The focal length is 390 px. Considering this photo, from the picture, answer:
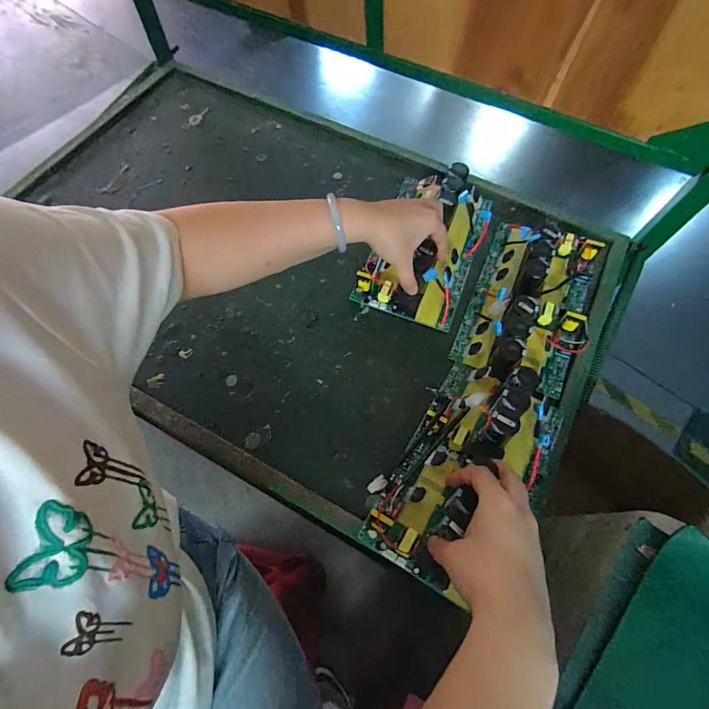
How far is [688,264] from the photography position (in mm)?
1306

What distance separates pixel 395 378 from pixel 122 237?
31.8cm

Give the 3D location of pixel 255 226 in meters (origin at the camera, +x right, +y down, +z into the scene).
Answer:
(-0.097, -0.127, 0.388)

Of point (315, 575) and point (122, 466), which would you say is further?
point (315, 575)

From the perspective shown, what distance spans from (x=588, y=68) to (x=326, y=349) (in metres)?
0.415

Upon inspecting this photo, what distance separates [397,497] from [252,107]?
68.1 centimetres

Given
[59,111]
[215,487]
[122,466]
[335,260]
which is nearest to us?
[122,466]

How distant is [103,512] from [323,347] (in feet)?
1.037

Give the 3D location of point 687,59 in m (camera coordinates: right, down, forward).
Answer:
(0.309, -0.273, 0.364)

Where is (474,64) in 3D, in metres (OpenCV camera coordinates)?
(0.142, -0.344, 0.466)

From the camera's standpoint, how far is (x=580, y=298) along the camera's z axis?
0.518 m

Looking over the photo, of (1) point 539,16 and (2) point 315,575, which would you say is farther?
(2) point 315,575

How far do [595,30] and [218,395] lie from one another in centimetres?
54.3

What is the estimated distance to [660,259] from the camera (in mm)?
1304

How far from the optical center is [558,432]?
448 mm

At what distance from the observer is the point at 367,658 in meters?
1.052

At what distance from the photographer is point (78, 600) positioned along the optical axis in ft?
0.622

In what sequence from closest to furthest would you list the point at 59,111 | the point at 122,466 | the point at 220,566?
the point at 122,466 → the point at 220,566 → the point at 59,111

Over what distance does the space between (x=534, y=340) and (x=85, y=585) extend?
492mm

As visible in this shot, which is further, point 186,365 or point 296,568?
point 296,568

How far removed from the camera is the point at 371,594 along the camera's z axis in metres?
1.203

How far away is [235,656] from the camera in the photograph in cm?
40.5

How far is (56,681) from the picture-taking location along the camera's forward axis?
0.597 feet
